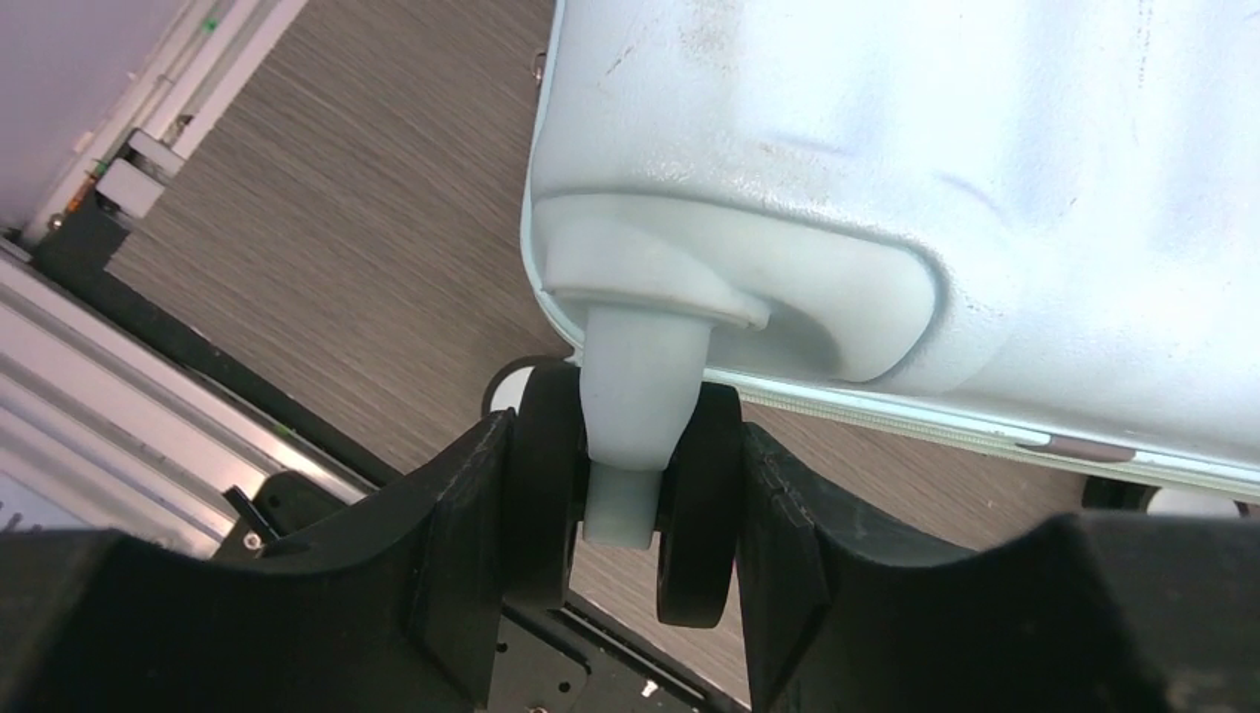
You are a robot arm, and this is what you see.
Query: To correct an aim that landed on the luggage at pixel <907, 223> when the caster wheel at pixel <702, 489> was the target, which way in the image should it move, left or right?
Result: left
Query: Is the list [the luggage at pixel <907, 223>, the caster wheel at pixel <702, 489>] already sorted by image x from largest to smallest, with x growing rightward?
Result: yes
